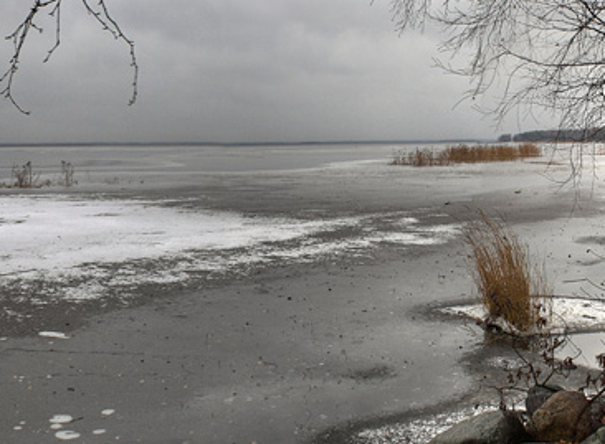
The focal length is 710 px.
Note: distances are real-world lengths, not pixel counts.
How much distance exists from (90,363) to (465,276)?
19.4 ft

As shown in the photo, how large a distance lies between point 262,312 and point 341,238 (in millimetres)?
6093

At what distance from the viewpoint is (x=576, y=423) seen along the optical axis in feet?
15.9

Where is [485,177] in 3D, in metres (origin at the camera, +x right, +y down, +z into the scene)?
(8.78, -2.16, 33.88)

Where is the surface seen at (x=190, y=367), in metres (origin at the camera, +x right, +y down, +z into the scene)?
(-1.06, 1.38, 6.90)

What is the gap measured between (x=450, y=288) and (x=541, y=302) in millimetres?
1774

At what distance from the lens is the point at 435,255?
41.6 ft

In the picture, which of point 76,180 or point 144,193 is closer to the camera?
point 144,193

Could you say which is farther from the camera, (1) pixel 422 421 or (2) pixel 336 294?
(2) pixel 336 294

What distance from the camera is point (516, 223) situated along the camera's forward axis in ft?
54.4

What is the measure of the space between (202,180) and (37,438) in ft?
98.5

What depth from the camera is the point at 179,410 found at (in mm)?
5875

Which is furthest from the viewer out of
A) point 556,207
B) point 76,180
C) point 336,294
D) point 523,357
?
point 76,180

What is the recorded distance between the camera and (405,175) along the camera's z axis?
36.1 metres

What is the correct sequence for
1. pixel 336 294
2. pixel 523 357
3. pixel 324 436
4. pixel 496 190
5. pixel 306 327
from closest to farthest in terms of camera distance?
pixel 324 436, pixel 523 357, pixel 306 327, pixel 336 294, pixel 496 190

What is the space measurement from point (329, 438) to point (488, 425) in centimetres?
122

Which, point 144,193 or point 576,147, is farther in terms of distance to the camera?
point 144,193

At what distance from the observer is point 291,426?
554 centimetres

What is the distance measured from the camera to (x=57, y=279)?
1063 centimetres

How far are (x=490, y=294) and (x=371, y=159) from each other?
200 feet

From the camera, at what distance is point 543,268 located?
1072 cm

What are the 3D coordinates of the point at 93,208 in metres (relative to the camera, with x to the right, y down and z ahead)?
(-6.04, -0.40, 20.86)

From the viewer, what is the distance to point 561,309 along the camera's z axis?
863cm
